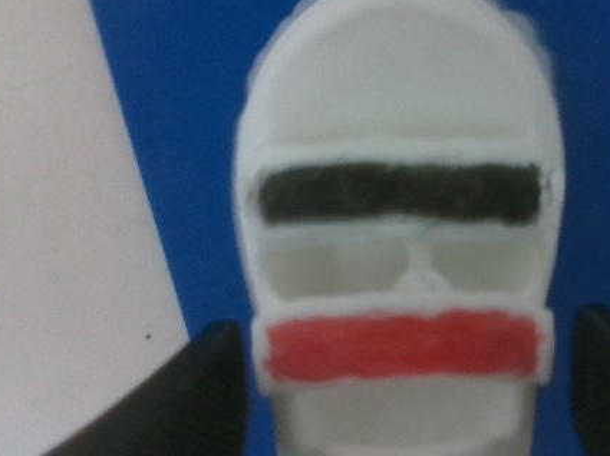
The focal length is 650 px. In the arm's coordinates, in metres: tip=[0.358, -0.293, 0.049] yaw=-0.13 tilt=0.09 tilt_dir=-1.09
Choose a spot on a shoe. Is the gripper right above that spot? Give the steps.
Shoe: at (395, 112)
Spot straight below the gripper: (415, 367)
Gap right in the image ≈ -0.001 m
Gap up in the image ≈ 0.049 m
Image right, in the arm's axes = (cos(yaw), sin(yaw)) = (cos(-0.13), sin(-0.13)) = (0.992, -0.130)
Image up, in the arm's axes = (-sin(yaw), cos(yaw)) = (0.130, 0.992)
Move = gap right * image right + gap up * image up = -0.001 * (0.992, -0.130) + 0.049 * (0.130, 0.992) = (0.005, 0.049) m
Goal = tip + move = (0.358, -0.293) + (0.005, 0.049) = (0.363, -0.244) m
Distance to move = sqrt(0.005^2 + 0.049^2) = 0.049 m
Lined up (within 0.02 m)? 0.049 >= 0.02, so no
